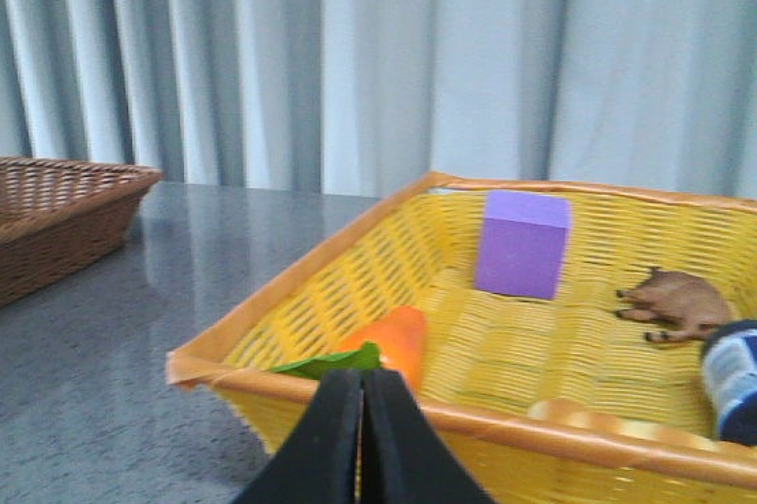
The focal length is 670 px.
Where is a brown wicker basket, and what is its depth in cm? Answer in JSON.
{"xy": [63, 210], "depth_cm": 51.2}
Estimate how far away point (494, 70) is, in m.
0.721
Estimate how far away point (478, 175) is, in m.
0.767
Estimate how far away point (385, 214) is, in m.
0.478
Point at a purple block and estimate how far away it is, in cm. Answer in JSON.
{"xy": [524, 230], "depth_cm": 47.0}
